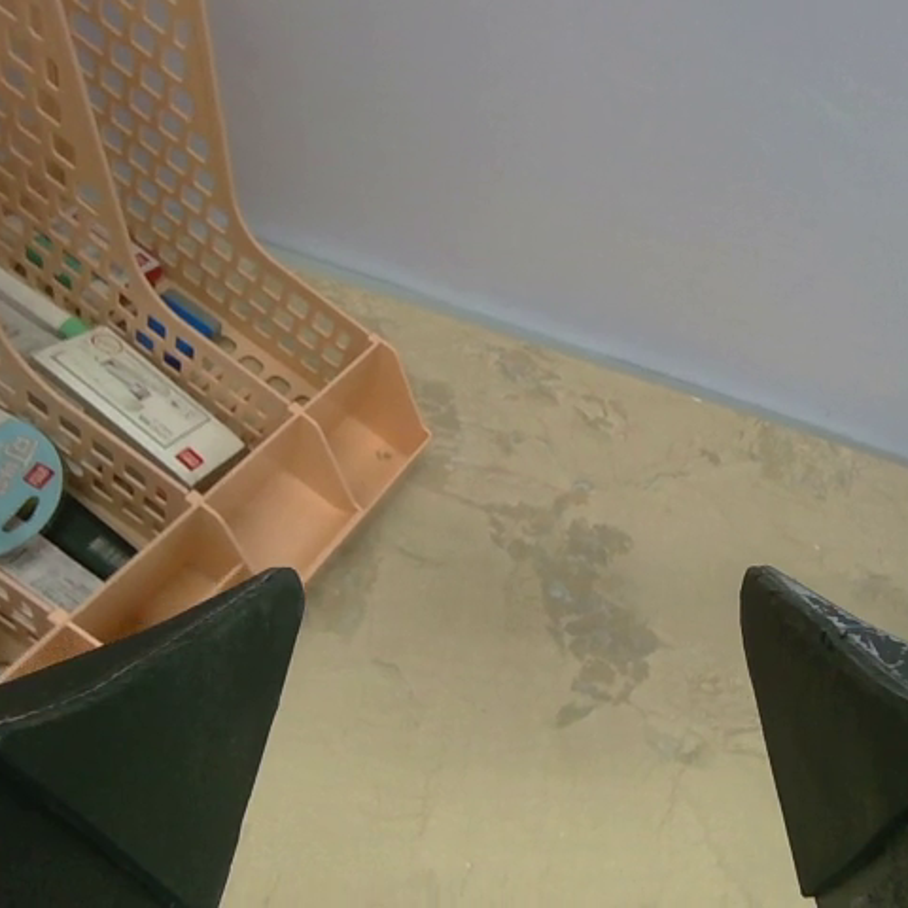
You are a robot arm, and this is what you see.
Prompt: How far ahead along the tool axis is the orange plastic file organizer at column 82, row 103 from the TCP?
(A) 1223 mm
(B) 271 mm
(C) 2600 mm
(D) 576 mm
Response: (B)

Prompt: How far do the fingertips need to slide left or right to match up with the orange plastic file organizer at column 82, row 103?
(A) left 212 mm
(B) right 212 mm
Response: (A)

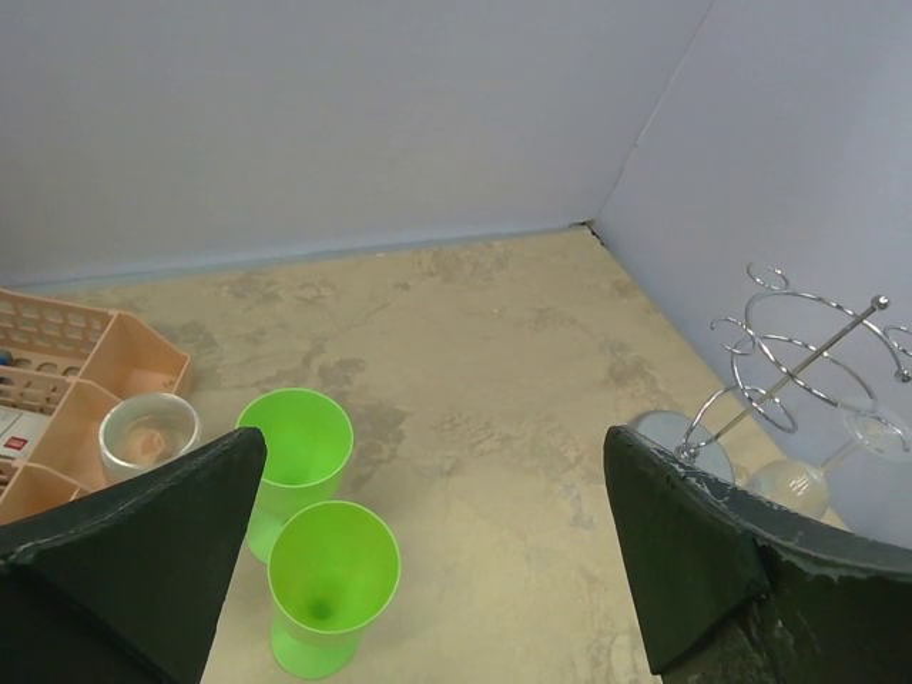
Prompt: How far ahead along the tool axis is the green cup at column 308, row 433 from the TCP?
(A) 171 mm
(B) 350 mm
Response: (A)

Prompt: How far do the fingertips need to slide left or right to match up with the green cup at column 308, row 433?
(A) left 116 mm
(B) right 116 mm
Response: (A)

